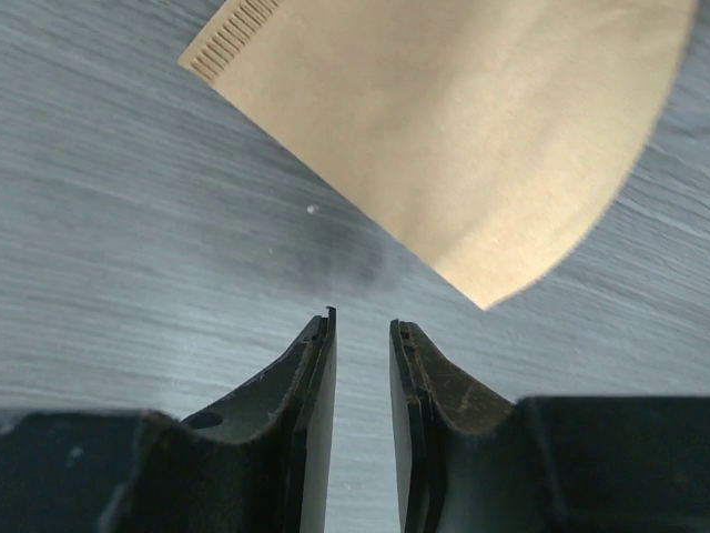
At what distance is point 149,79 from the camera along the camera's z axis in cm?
11.5

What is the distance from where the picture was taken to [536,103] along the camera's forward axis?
12.6 cm

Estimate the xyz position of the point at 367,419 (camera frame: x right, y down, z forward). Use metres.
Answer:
(0.006, 0.066, 0.207)

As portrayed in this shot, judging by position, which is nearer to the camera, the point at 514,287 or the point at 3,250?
the point at 3,250

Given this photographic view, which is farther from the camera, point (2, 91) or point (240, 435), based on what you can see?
point (2, 91)

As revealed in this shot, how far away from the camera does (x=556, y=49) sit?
118 mm

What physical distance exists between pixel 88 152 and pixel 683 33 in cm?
16.2

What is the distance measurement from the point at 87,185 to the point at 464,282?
11.8cm

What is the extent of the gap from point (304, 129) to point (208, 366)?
93 millimetres

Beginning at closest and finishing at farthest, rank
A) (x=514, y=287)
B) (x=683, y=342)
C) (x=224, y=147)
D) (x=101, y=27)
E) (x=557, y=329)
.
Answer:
(x=101, y=27) < (x=224, y=147) < (x=514, y=287) < (x=557, y=329) < (x=683, y=342)

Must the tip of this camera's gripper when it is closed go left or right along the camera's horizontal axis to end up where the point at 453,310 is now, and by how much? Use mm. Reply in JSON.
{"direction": "right", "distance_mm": 34}

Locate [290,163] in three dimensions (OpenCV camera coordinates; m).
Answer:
(-0.018, -0.028, 0.133)

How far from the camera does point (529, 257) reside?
0.160 metres

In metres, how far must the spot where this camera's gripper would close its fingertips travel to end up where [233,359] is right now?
0.054

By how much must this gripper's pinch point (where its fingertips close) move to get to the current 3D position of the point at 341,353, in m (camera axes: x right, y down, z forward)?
(-0.008, 0.014, 0.031)

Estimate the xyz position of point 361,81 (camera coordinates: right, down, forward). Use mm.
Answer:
(2, -47, 123)

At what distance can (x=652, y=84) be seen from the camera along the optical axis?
13.0 cm

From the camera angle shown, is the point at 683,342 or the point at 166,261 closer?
the point at 166,261

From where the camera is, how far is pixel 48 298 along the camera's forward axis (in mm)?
145

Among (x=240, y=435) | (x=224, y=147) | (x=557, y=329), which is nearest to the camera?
(x=240, y=435)

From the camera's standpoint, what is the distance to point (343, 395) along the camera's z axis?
0.195m

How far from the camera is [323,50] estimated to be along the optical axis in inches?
4.61

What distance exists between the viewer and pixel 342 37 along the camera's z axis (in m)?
0.116

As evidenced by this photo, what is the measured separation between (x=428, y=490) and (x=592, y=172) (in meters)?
0.106

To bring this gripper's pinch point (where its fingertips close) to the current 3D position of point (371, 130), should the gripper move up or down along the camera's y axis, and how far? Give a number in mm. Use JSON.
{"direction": "up", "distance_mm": 56}

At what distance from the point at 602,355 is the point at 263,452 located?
0.199 m

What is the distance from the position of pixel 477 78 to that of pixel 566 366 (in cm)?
14.4
